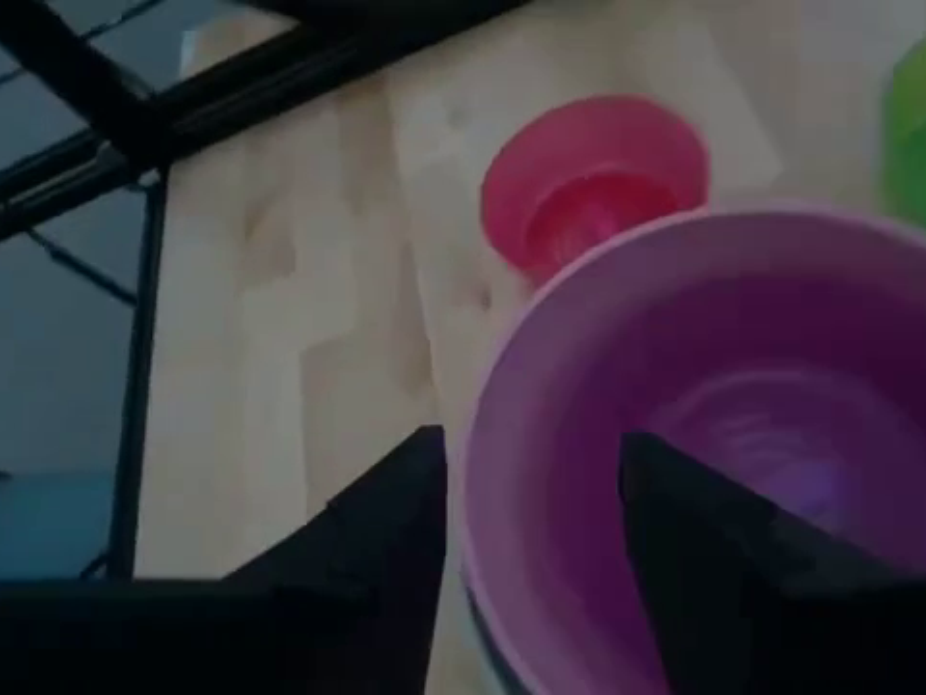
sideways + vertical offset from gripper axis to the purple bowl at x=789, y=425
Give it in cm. 10.1 centimeters right, 4.4 centimeters down
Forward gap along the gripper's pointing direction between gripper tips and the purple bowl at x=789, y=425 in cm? About 9.7 centimeters
